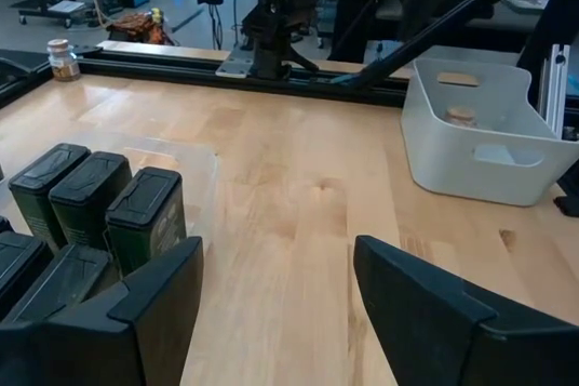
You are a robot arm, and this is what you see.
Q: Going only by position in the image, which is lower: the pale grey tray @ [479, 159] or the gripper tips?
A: In the image, the gripper tips appear lower than the pale grey tray @ [479, 159].
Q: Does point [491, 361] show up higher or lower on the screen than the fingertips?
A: Point [491, 361] is lower in the 2D image.
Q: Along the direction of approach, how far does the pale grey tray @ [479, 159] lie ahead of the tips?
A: Approximately 22.4 centimetres.
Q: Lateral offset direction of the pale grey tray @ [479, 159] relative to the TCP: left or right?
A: Looks like right.
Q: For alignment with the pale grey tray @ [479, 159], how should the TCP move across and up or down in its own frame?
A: Move the gripper 21.3 centimetres right and 2.5 centimetres down.
